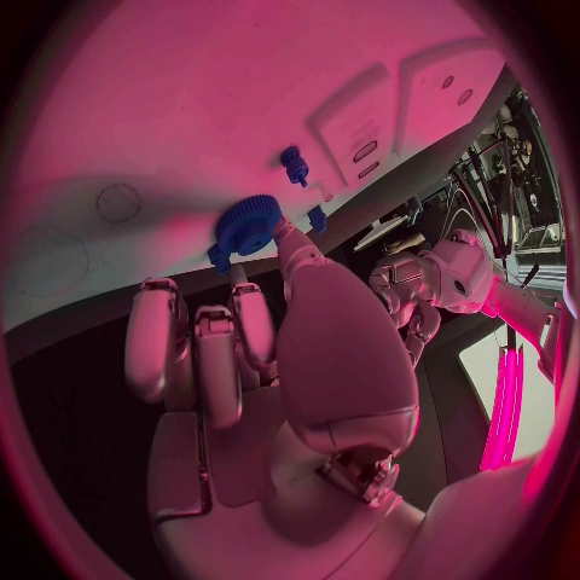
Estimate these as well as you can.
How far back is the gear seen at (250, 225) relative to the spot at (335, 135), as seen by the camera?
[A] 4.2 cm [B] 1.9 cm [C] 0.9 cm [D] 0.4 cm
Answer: [A] 4.2 cm
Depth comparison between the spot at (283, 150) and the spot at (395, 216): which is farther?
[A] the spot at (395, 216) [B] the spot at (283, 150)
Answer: [A] the spot at (395, 216)
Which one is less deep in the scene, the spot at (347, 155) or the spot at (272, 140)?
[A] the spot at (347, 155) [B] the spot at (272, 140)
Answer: [B] the spot at (272, 140)
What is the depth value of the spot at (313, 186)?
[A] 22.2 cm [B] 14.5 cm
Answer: [B] 14.5 cm
